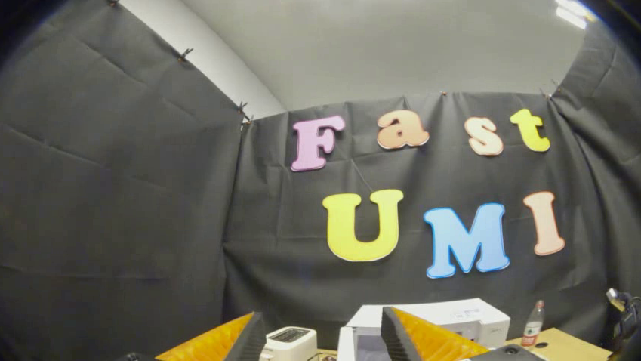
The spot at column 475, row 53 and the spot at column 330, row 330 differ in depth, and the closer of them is the spot at column 330, row 330.
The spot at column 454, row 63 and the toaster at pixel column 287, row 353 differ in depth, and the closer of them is the toaster at pixel column 287, row 353.
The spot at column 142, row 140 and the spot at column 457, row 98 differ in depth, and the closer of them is the spot at column 142, row 140.
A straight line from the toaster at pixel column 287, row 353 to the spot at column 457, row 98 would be 1.56 metres long.
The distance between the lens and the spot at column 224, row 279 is 1.00 metres.
